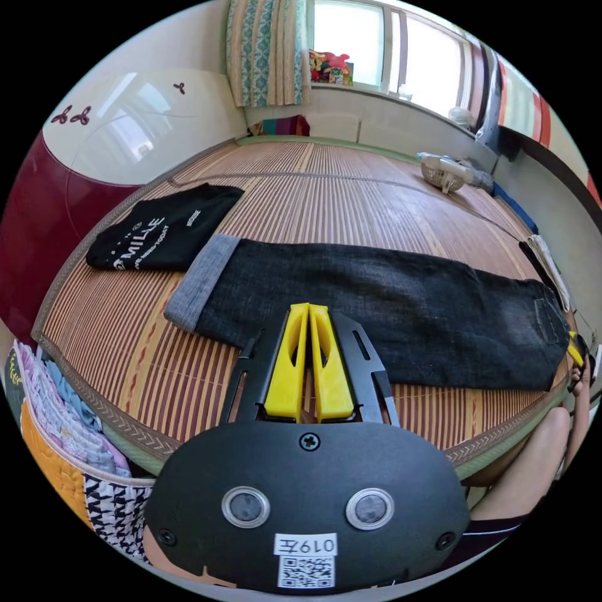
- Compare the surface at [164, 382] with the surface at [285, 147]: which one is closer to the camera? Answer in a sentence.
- Of the surface at [164, 382] and the surface at [285, 147], the camera is closer to the surface at [164, 382].
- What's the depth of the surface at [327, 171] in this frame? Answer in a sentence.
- The photo places the surface at [327, 171] at a depth of 73.8cm.
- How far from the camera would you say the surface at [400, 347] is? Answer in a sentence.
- Measured from the camera, the surface at [400, 347] is 26.5cm away.
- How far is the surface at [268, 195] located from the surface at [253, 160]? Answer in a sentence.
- From the surface at [268, 195] to the surface at [253, 160] it is 61.9cm.
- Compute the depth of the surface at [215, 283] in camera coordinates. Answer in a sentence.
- The distance from the camera to the surface at [215, 283] is 28.3cm.
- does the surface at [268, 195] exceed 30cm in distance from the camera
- Yes.
